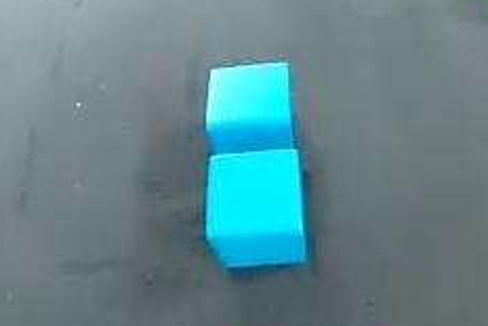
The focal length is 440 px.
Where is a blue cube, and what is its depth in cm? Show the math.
Location: (251, 114)
Opposite edges: (207, 111), (291, 105)
Apparent size = √((291 - 207)² + (111 - 105)²) = 84 px
True size ≈ 3.0 cm
Depth = focal length × true size / apparent size = 440 × 3.0 / 84 = 15.7 cm
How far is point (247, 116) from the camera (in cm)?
15.1
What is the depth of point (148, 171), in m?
0.179
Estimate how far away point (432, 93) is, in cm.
19.2
